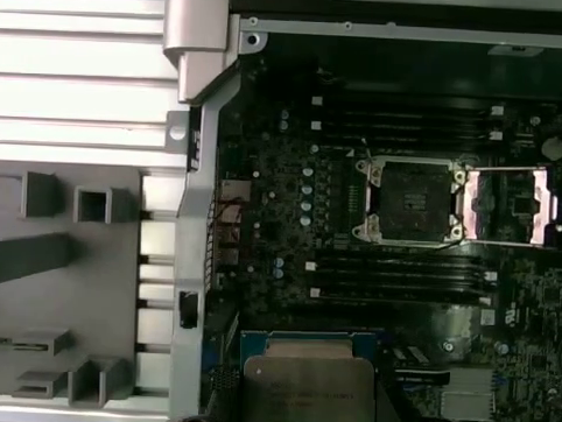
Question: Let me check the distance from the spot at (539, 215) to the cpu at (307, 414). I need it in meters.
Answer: 0.280 m

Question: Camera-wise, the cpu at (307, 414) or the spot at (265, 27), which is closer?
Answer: The cpu at (307, 414)

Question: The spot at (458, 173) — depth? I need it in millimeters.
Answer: 385 mm

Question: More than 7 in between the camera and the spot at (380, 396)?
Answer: No

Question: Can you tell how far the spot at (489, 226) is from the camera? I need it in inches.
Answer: 15.4 in

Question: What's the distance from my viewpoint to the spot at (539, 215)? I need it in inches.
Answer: 13.7 in

